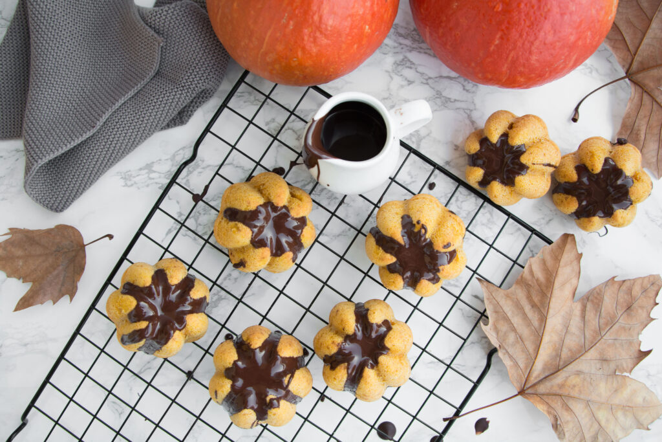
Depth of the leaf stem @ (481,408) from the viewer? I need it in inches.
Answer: Around 19.1in.
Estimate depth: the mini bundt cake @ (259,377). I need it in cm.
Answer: Around 43.0cm.
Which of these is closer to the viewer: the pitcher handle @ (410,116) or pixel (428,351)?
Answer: The pitcher handle @ (410,116).
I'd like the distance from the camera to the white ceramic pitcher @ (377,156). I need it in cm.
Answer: Around 40.3cm.
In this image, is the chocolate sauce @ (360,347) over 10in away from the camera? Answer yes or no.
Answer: Yes.
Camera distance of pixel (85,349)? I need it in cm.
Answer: Around 48.0cm.
